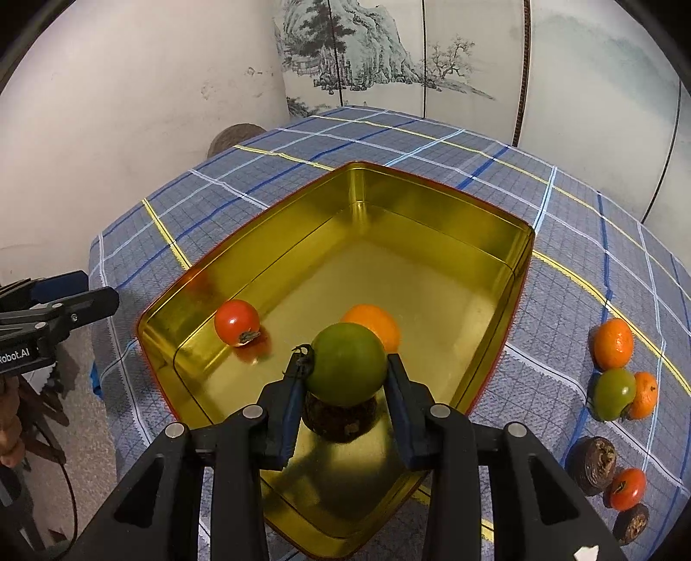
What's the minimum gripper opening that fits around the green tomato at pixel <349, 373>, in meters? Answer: 0.029 m
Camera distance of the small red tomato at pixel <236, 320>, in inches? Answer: 6.1 in
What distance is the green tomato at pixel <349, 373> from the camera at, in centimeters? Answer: 9.6 cm
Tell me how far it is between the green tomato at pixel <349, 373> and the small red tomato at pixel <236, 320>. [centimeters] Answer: 9.2 cm
